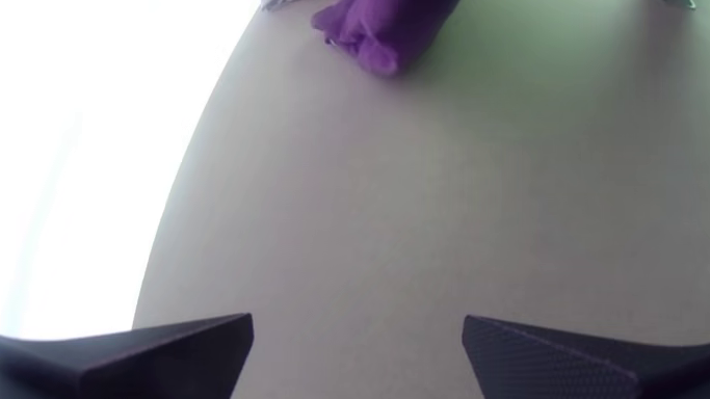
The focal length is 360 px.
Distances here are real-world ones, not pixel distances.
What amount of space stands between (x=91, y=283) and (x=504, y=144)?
23.17 inches

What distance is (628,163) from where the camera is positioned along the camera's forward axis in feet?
0.729

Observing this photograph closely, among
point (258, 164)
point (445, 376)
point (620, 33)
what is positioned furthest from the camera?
point (258, 164)

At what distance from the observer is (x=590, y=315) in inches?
7.69

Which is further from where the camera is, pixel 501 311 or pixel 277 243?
pixel 277 243

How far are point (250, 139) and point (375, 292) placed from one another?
263 millimetres

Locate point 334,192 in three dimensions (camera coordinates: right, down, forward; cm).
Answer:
(-1.9, -0.6, 33.6)

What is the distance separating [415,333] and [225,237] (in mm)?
238

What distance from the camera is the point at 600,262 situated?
0.678ft

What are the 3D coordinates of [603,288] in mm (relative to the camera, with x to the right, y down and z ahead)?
(171, 57, 199)

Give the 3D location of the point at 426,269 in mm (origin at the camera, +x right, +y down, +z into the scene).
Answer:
(54, 53, 265)

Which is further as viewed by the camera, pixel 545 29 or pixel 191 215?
pixel 191 215

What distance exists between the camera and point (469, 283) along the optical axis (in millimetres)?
245

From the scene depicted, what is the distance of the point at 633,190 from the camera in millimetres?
213

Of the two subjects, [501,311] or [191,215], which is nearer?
[501,311]

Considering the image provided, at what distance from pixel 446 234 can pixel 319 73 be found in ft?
0.883

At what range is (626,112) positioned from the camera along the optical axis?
238mm

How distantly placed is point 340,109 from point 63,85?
1.470 ft

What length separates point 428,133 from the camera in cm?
31.7

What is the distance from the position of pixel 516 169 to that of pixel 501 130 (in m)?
0.041

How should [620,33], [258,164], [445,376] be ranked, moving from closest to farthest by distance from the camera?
[445,376]
[620,33]
[258,164]

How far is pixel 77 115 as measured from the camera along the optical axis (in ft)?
1.413

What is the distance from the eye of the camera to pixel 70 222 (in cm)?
42.1
